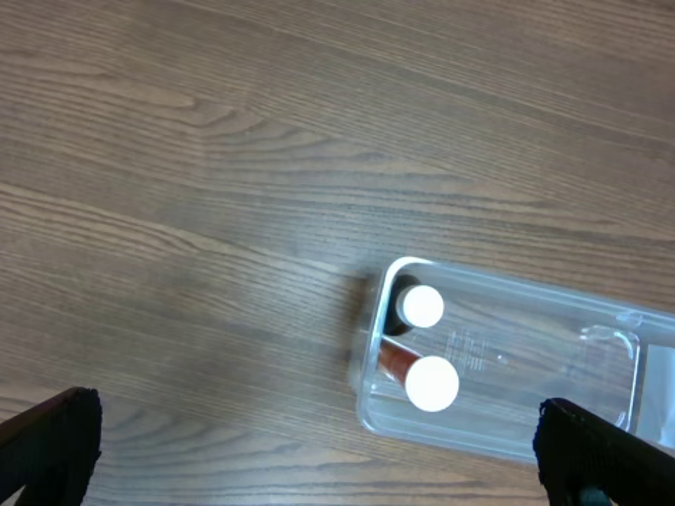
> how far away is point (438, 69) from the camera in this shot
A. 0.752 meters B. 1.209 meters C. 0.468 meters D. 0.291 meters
C
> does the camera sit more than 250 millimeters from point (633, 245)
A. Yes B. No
A
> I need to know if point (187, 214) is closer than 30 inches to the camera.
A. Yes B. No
A
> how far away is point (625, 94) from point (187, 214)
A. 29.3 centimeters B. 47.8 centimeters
B
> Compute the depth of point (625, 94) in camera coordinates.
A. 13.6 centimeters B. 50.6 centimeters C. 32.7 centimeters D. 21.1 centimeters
B
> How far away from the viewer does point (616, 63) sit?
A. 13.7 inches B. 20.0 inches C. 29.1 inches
B
